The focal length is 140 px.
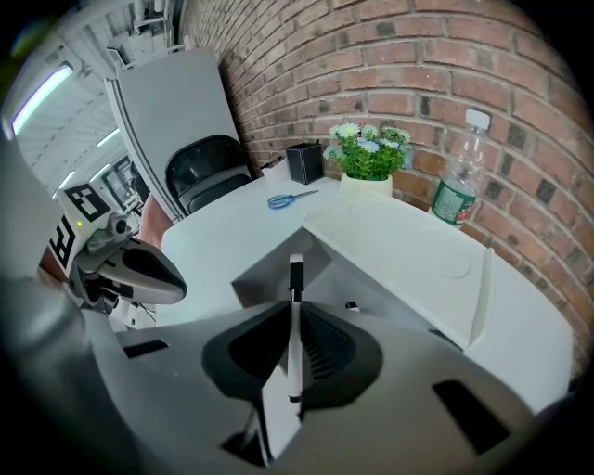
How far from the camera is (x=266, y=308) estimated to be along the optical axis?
0.09m

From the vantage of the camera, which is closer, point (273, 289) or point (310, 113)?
point (273, 289)

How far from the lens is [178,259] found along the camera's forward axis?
0.30 m

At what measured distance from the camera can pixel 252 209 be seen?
0.40 metres

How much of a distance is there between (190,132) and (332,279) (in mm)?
868

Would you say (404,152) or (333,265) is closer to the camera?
(333,265)

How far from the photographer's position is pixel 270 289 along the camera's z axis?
0.662 ft

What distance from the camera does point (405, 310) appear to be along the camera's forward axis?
0.14 m

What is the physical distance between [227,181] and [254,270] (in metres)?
0.73

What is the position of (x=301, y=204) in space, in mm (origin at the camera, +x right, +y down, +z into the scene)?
(7, -82, 374)

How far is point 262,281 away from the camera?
0.20m

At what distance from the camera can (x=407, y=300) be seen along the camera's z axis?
0.10 meters

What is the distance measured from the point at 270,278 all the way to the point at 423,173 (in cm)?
38.6

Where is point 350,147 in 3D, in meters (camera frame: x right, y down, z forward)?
(0.097, -0.163, 0.230)

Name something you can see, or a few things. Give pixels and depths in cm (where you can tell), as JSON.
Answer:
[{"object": "black chair", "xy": [209, 173], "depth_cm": 61.7}, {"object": "water bottle", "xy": [460, 176]}, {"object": "black cap", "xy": [297, 277], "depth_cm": 12.3}]

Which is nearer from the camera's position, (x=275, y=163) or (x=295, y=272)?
(x=295, y=272)

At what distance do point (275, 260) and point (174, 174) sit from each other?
0.73 m

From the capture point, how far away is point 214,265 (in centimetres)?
26.7
